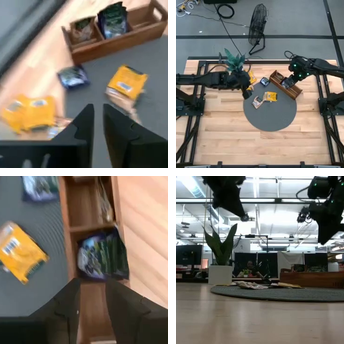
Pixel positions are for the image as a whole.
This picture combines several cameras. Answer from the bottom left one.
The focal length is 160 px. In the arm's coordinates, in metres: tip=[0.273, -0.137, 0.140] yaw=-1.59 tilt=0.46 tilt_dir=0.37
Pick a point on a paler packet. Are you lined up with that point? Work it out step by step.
Paler packet: pixel (105, 205)
Going straight down, the gripper lands at: (100, 276)
Error right in the picture ~ 0.007 m
Error up in the picture ~ 0.099 m
Picture right, in the arm's axes = (cos(yaw), sin(yaw)) = (cos(-1.59), sin(-1.59)) = (-0.019, -1.000)
Picture up, in the arm's axes = (-sin(yaw), cos(yaw)) = (1.000, -0.019)
Move = error right * picture right + error up * picture up = 0.007 * (-0.019, -1.000) + 0.099 * (1.000, -0.019) = (0.099, -0.009) m
Goal = tip + move = (0.273, -0.137) + (0.099, -0.009) = (0.372, -0.146) m
Length of the move = sqrt(0.099**2 + (-0.009)**2) = 0.099 m
Lined up (within 0.02 m)? 0.099 >= 0.02, so no
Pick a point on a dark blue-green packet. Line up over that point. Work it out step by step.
Dark blue-green packet: pixel (102, 257)
Going straight down, the gripper lands at: (100, 276)
Error right in the picture ~ 0.004 m
Error up in the picture ~ 0.023 m
Picture right, in the arm's axes = (cos(yaw), sin(yaw)) = (cos(-1.59), sin(-1.59)) = (-0.019, -1.000)
Picture up, in the arm's axes = (-sin(yaw), cos(yaw)) = (1.000, -0.019)
Move = error right * picture right + error up * picture up = 0.004 * (-0.019, -1.000) + 0.023 * (1.000, -0.019) = (0.023, -0.004) m
Goal = tip + move = (0.273, -0.137) + (0.023, -0.004) = (0.296, -0.141) m
Length of the move = sqrt(0.023**2 + (-0.004)**2) = 0.023 m
Lined up to begin with (within 0.02 m)? 0.023 >= 0.02, so no
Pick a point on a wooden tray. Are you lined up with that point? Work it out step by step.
Wooden tray: pixel (94, 296)
Going straight down, the gripper lands at: (100, 276)
Error right in the picture ~ -0.010 m
Error up in the picture ~ -0.031 m
Picture right, in the arm's axes = (cos(yaw), sin(yaw)) = (cos(-1.59), sin(-1.59)) = (-0.019, -1.000)
Picture up, in the arm's axes = (-sin(yaw), cos(yaw)) = (1.000, -0.019)
Move = error right * picture right + error up * picture up = -0.010 * (-0.019, -1.000) + (-0.031) * (1.000, -0.019) = (-0.031, 0.011) m
Goal = tip + move = (0.273, -0.137) + (-0.031, 0.011) = (0.242, -0.126) m
Length of the move = sqrt((-0.031)**2 + 0.011**2) = 0.033 m
Lined up (within 0.02 m)? 0.033 >= 0.02, so no
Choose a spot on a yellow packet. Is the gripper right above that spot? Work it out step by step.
Yellow packet: pixel (17, 251)
Going straight down, the gripper lands at: (100, 276)
Error right in the picture ~ -0.140 m
Error up in the picture ~ 0.036 m
Picture right, in the arm's axes = (cos(yaw), sin(yaw)) = (cos(-1.59), sin(-1.59)) = (-0.019, -1.000)
Picture up, in the arm's axes = (-sin(yaw), cos(yaw)) = (1.000, -0.019)
Move = error right * picture right + error up * picture up = -0.140 * (-0.019, -1.000) + 0.036 * (1.000, -0.019) = (0.039, 0.139) m
Goal = tip + move = (0.273, -0.137) + (0.039, 0.139) = (0.312, 0.002) m
Length of the move = sqrt(0.039**2 + 0.139**2) = 0.144 m
Lined up (within 0.02 m)? 0.144 >= 0.02, so no
